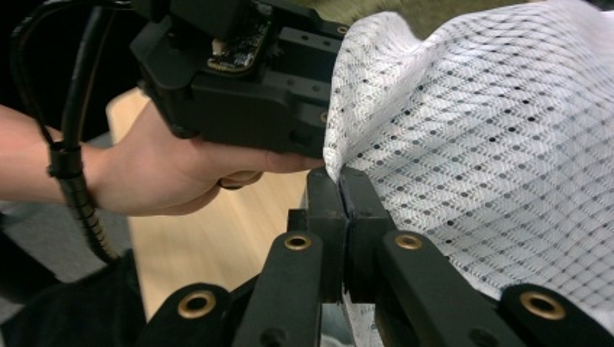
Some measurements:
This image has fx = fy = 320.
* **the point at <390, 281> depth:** 2.6 inches.
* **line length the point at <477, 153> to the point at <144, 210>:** 6.5 inches.
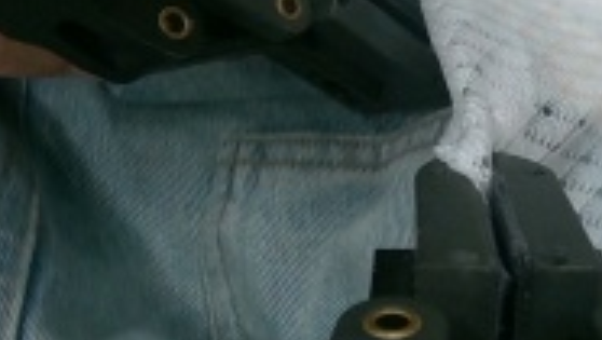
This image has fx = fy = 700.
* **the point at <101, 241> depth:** 7.1 inches.
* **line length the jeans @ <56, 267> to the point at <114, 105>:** 1.6 inches.
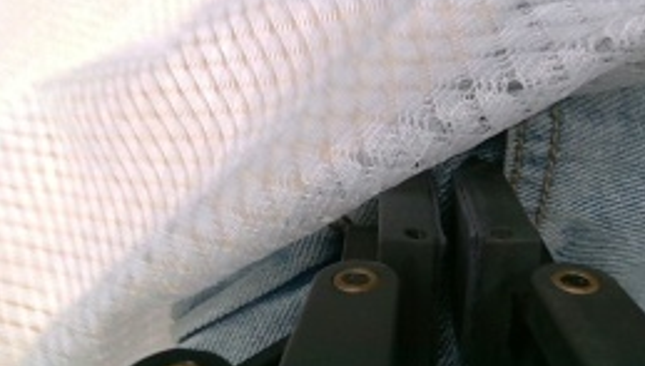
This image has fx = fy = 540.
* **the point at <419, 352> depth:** 3.2 inches.
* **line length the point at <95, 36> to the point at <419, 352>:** 7.5 inches.
